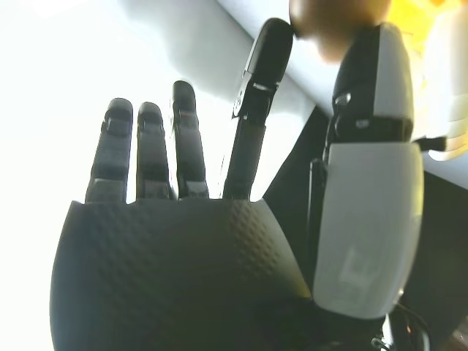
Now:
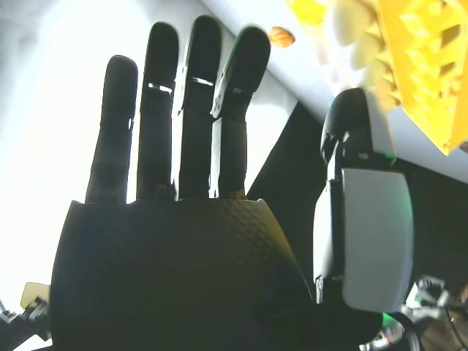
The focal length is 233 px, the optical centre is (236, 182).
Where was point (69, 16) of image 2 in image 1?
[11, 16]
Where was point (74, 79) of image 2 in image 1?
[29, 104]
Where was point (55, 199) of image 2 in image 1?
[23, 251]
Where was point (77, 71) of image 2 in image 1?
[33, 93]
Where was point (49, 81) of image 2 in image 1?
out of view
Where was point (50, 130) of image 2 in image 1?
[5, 172]
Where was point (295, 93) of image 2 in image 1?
[313, 97]
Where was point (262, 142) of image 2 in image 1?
[274, 153]
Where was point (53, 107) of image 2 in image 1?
[4, 143]
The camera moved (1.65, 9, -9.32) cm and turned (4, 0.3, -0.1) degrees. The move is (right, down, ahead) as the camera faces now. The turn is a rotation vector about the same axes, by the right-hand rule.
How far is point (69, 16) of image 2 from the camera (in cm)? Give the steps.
Match in image 1: (11, 16)
Lens distortion: too large to triangulate
Depth by eye ~ 31.6 cm
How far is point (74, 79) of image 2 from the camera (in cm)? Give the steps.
Match in image 1: (29, 104)
Lens distortion: too large to triangulate
Depth by eye ~ 34.9 cm
